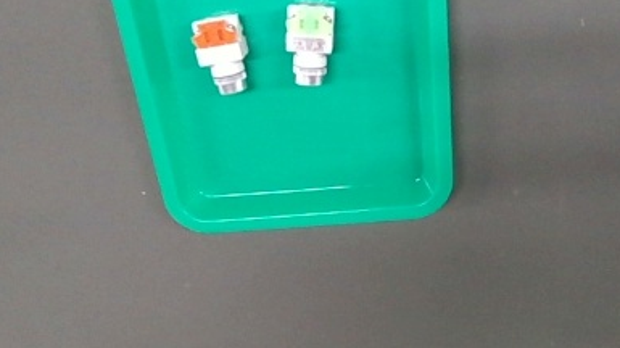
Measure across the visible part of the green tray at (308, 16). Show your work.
Physical span: about 26.2 cm
Opposite edges: (122, 29), (445, 8)
Span in the image = sqrt((445 - 122)^2 + (29 - 8)^2) = 324 px
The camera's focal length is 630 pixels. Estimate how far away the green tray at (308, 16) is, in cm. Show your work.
Distance = focal length * physical span / span in the image = 630 * 26.2 / 324 = 50.9 cm
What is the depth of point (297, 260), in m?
0.634
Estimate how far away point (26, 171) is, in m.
0.601
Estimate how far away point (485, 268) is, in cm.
62.9
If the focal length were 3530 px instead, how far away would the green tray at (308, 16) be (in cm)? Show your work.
Distance = focal length * physical span / span in the image = 3530 * 26.2 / 324 = 285.5 cm
